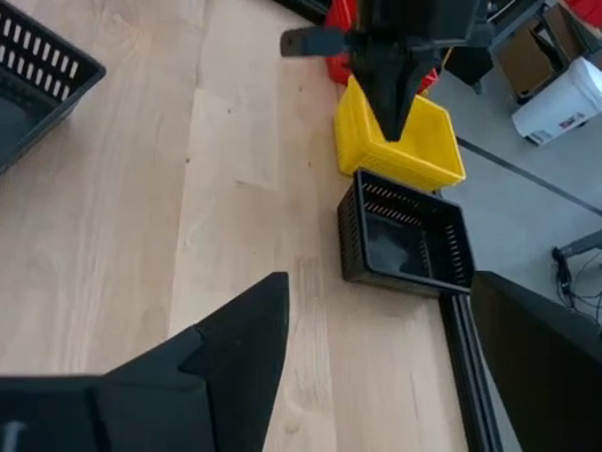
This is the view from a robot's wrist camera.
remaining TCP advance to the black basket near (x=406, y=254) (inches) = 13.8
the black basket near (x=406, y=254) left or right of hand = right
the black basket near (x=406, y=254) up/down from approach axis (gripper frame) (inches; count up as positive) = -6.3
